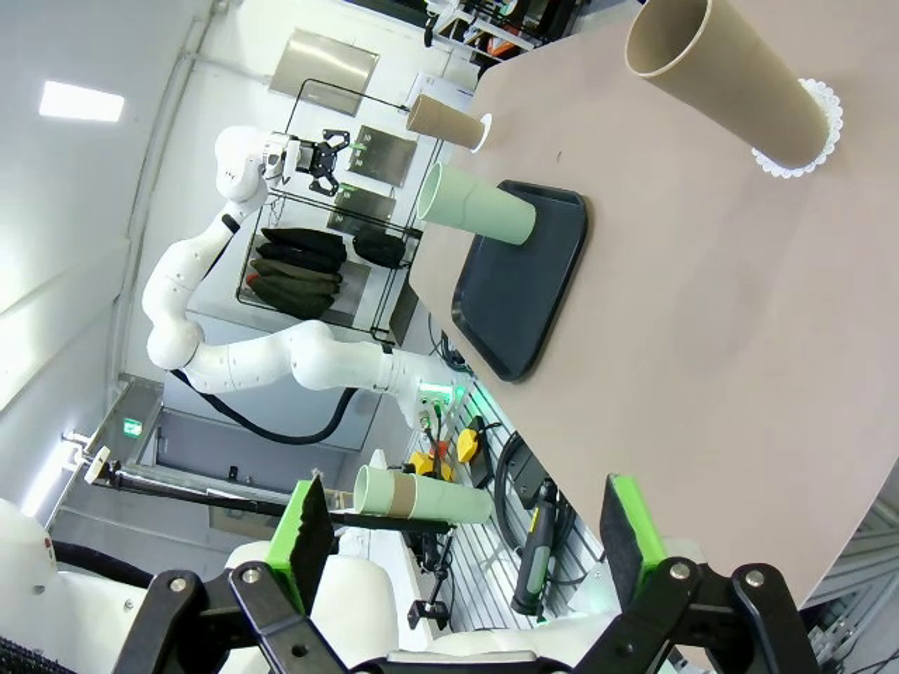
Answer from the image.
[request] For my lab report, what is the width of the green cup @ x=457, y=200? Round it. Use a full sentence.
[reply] Measured across, the green cup @ x=457, y=200 comes to 7 centimeters.
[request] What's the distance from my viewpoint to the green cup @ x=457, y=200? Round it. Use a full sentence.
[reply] Looking through the camera, the green cup @ x=457, y=200 is about 67 centimeters away.
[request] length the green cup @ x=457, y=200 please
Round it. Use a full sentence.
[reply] The span of the green cup @ x=457, y=200 along its longest direction is 17 centimeters.
